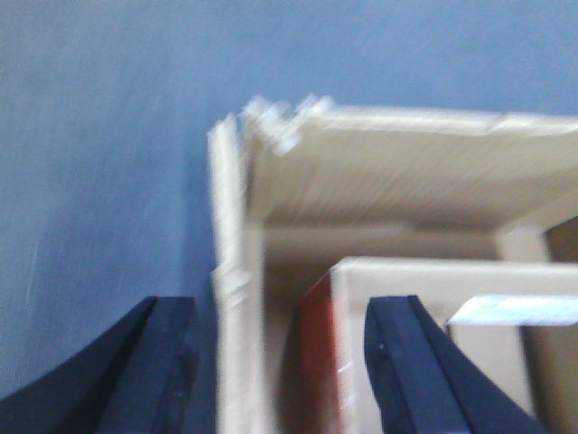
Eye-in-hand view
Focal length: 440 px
- Pixel x=80, y=408 vs pixel x=447, y=106, which is nearer the lens?
- Between pixel x=80, y=408 and pixel x=447, y=106, the one that comes first in depth is pixel x=80, y=408.
- Given pixel x=171, y=117 and pixel x=573, y=61, return the one closer to the camera.
- For pixel x=171, y=117 versus pixel x=573, y=61, closer to the camera is pixel x=171, y=117.
- Who's farther from the camera here, pixel x=336, y=58 or pixel x=132, y=270?
- When pixel x=336, y=58 and pixel x=132, y=270 are compared by camera distance, the farther is pixel x=336, y=58.
